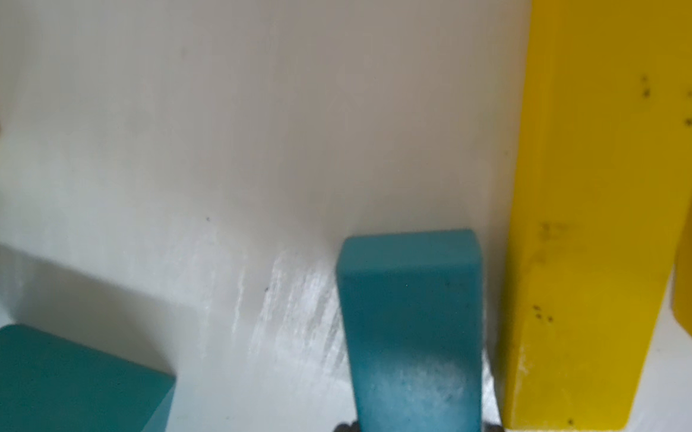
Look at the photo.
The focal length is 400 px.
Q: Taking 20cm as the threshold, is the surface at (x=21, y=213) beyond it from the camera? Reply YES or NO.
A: NO.
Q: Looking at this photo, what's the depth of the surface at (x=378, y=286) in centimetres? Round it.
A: 7cm or so.
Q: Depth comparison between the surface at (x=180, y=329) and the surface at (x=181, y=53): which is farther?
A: The surface at (x=180, y=329) lies farther out.
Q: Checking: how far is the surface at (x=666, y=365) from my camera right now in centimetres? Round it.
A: Maybe 9cm.
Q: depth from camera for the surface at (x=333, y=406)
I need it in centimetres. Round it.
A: Approximately 11cm.
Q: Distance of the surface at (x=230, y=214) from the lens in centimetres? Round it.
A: The surface at (x=230, y=214) sits about 9cm away.
